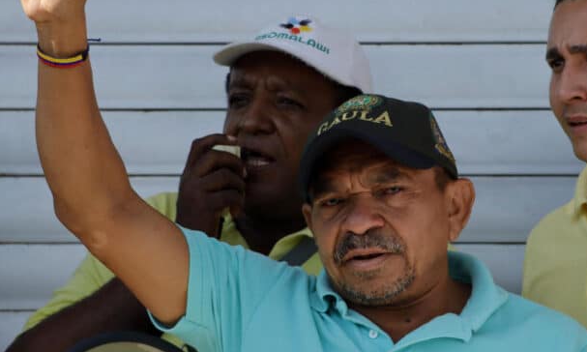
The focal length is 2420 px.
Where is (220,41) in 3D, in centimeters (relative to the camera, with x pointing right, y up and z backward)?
(-23, 43, -773)

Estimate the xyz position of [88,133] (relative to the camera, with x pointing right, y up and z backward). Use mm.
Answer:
(-383, 78, -4526)

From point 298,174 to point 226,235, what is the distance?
432mm

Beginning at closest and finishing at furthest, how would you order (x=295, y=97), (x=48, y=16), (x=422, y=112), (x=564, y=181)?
(x=48, y=16) < (x=422, y=112) < (x=295, y=97) < (x=564, y=181)

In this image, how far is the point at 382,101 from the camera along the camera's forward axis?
17.0ft

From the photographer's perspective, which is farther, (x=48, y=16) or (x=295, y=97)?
(x=295, y=97)

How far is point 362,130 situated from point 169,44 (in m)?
2.82

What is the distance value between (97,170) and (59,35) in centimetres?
31

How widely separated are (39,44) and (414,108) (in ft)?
3.46

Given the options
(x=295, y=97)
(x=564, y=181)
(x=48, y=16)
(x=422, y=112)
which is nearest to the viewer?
(x=48, y=16)

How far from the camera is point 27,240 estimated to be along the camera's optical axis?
765 centimetres

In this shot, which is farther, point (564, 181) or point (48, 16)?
point (564, 181)

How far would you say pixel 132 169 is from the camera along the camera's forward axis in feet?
25.2

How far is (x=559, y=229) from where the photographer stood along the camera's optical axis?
597 centimetres

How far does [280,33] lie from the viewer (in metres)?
6.23

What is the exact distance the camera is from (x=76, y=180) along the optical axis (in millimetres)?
4534

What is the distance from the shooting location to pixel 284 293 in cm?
503

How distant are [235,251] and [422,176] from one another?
17.1 inches

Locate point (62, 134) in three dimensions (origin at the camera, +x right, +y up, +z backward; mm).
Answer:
(-427, 76, -4483)

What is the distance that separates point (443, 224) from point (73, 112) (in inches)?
41.1

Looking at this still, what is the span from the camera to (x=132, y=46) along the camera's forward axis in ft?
25.4

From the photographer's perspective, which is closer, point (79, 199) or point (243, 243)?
point (79, 199)

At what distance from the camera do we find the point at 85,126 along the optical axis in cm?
451
